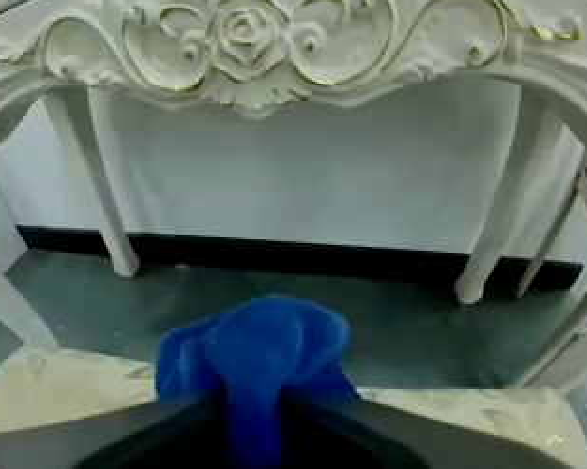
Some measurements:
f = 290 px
How far is the blue cloth at 261,344 from where the picture was taken? No need to be exact. 10 centimetres.
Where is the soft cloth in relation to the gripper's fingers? The soft cloth is between the gripper's fingers.
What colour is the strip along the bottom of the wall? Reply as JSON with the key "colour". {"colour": "black"}
How far away does the surface at 88,177 sit from the point where this was shot? No need to be exact. 53 centimetres.
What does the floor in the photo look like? The floor is dark and smooth, with a greenish-grey tint.
Is the white dressing table at 253,37 more distant from the camera than 7 centimetres? Yes.
